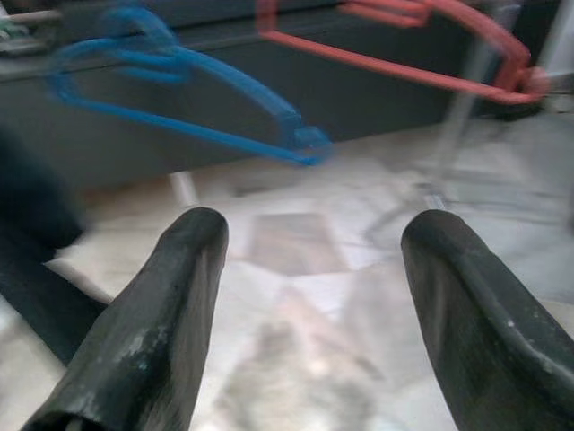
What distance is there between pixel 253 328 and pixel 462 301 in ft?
2.717

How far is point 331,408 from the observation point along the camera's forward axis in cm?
72.0

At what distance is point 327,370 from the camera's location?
776 mm

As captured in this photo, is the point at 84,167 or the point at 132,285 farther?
the point at 84,167

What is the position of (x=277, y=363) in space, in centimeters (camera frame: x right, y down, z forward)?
(-2.3, 32.4, 78.9)

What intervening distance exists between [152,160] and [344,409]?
73.0 centimetres

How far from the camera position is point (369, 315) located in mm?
868

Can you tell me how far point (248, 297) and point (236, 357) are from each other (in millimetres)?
155

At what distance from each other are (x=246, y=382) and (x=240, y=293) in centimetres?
22.5

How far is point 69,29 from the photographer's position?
0.851m

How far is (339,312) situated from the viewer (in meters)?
0.874

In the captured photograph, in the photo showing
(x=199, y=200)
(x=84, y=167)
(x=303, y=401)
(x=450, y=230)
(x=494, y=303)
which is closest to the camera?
(x=494, y=303)

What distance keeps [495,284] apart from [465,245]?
1.3 centimetres

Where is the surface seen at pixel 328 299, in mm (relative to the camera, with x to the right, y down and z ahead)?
(100, 211, 902)

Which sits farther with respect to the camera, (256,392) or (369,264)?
(369,264)

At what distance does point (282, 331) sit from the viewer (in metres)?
0.843

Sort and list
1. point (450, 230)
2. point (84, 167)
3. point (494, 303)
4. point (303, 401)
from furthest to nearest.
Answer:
1. point (84, 167)
2. point (303, 401)
3. point (450, 230)
4. point (494, 303)

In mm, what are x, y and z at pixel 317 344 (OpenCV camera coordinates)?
(65, 293, 820)

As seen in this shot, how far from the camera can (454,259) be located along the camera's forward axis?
7.6 centimetres

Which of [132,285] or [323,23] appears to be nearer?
[132,285]

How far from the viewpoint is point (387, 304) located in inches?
34.93

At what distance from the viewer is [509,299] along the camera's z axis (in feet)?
0.209

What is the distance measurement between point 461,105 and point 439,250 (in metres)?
0.624
